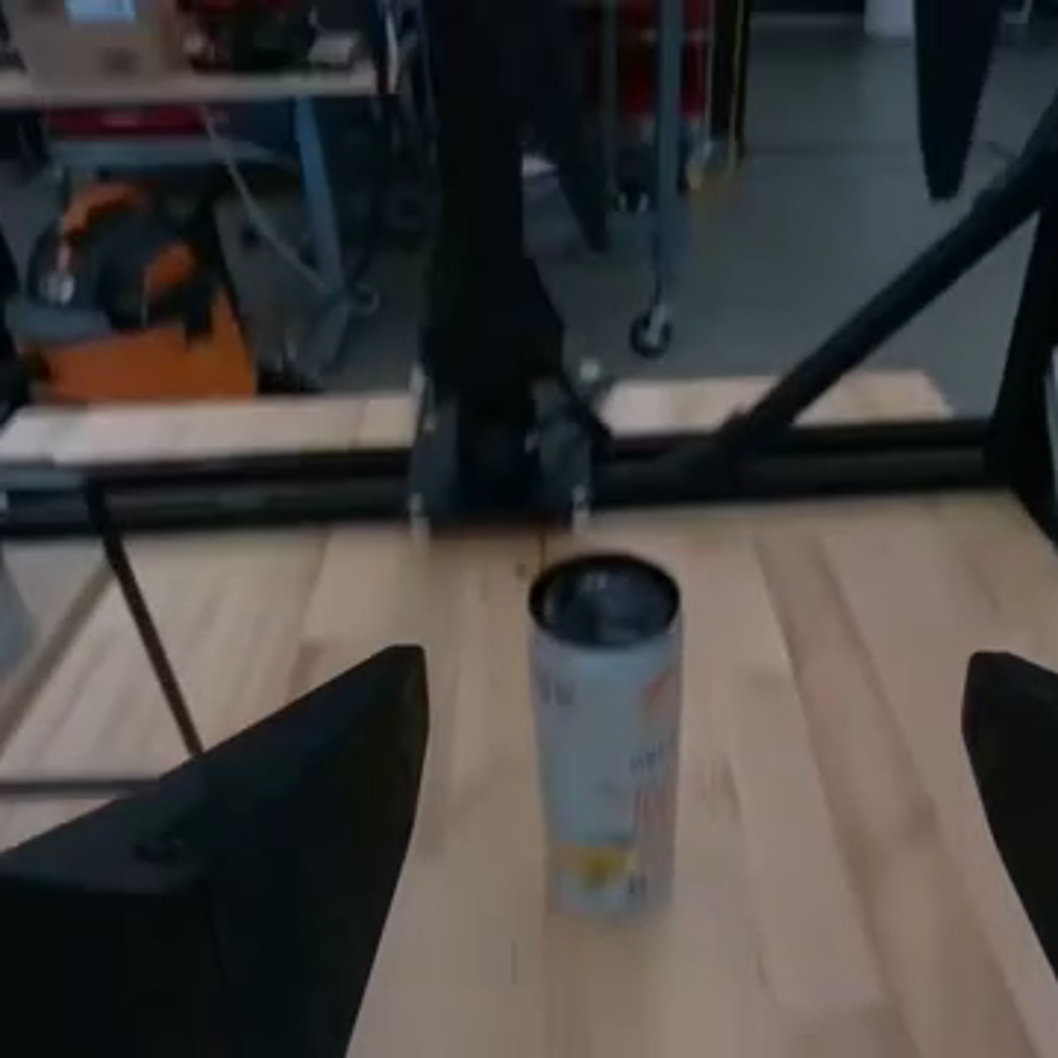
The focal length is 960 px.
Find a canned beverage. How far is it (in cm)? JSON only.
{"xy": [606, 733], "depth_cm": 33.6}
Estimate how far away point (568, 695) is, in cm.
33.0
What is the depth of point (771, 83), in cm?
514.1
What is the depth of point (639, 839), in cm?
37.4
